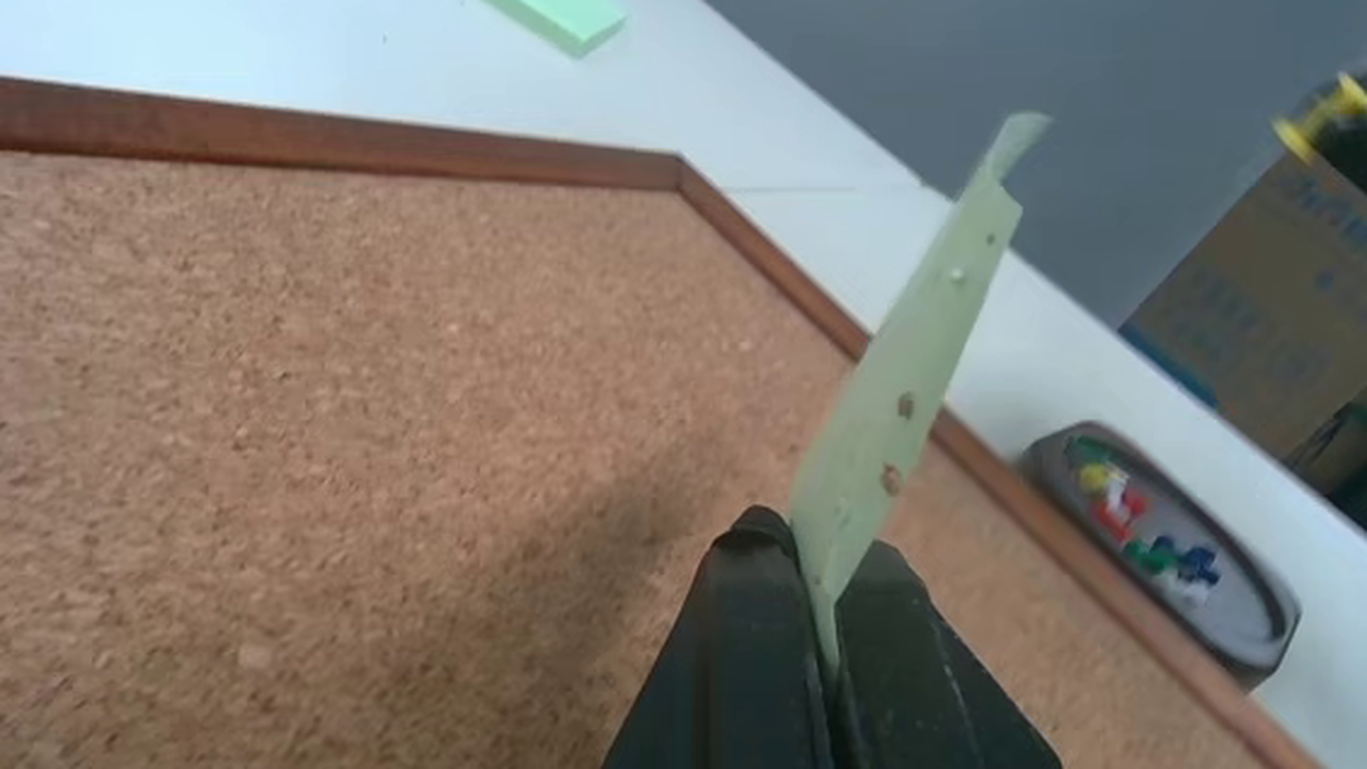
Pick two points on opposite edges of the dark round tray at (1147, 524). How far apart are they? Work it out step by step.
Physical span ≈ 8.9 cm
Endpoints: (1052, 435), (1284, 652)
Apparent span = sqrt((1284 - 1052)^2 + (652 - 435)^2) = 318 px
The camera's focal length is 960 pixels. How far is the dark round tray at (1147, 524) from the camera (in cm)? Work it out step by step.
Distance from the camera = focal length * physical span / apparent span = 960 * 8.9 / 318 = 26.9 cm
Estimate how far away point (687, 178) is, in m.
0.29
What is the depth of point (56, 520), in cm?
10.5
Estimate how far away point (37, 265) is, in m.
0.13
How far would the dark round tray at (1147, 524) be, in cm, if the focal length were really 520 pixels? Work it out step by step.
Distance from the camera = focal length * physical span / apparent span = 520 * 8.9 / 318 = 14.6 cm
